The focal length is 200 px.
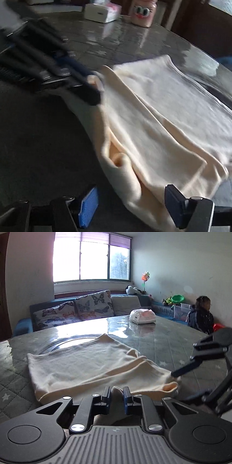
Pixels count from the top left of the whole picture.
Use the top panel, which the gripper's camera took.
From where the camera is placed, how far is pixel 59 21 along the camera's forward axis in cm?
56.7

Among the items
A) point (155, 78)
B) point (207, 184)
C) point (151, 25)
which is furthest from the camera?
point (151, 25)

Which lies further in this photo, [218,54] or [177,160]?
[218,54]

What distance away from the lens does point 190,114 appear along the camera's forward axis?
0.327m

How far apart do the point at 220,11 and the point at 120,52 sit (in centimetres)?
223.5

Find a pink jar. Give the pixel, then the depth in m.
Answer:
[143,11], 0.672 m

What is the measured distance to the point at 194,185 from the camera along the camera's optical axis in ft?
0.627

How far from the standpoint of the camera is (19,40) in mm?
151

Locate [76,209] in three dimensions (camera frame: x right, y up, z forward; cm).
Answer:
(-1.9, -4.3, 8.8)

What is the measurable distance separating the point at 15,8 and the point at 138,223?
0.834 ft

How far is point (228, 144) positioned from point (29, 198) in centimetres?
29.0

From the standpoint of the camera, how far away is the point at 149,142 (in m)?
0.235

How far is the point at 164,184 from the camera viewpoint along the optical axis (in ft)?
0.596

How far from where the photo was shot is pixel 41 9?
324.5 centimetres

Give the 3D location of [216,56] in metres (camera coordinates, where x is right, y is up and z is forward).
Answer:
(1.146, 0.726, 2.098)

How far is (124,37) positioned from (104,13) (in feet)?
0.436

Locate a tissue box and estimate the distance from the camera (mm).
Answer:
(102, 11), 603 mm

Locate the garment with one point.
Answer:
[172,119]

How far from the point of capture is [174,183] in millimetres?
190

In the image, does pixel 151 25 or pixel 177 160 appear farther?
pixel 151 25
